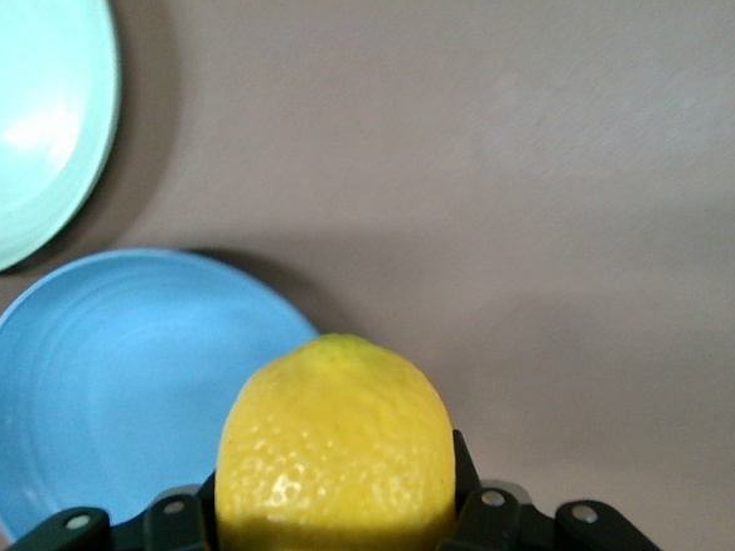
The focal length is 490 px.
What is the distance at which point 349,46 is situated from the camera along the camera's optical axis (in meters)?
0.219

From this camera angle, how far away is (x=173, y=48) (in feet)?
0.753

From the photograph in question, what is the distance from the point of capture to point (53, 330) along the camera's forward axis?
0.250m

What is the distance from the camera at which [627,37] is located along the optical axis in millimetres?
204

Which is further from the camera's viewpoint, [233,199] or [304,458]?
[233,199]

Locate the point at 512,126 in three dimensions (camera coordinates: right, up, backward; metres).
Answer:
(0.065, 0.067, -0.216)

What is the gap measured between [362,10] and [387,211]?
0.090 metres

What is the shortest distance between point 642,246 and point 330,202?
0.145 metres

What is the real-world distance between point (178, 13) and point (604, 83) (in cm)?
19.6

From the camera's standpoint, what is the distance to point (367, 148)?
0.225m

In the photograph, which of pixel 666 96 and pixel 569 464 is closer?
pixel 666 96

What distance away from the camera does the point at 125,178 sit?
243 millimetres

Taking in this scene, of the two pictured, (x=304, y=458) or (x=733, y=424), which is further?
(x=733, y=424)

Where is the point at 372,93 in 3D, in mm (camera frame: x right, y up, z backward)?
(2, 83, -221)

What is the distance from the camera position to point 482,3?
209 mm

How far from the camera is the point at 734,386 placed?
0.729 ft

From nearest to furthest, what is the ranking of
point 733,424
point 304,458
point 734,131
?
1. point 304,458
2. point 734,131
3. point 733,424

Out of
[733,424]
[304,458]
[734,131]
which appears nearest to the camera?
[304,458]

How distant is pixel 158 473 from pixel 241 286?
0.113 meters

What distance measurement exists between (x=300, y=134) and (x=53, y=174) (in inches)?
4.86

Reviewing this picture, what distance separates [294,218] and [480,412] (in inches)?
5.18

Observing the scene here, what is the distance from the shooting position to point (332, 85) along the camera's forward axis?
22.3 cm

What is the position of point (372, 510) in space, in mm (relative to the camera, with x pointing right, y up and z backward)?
(1, -50, -104)
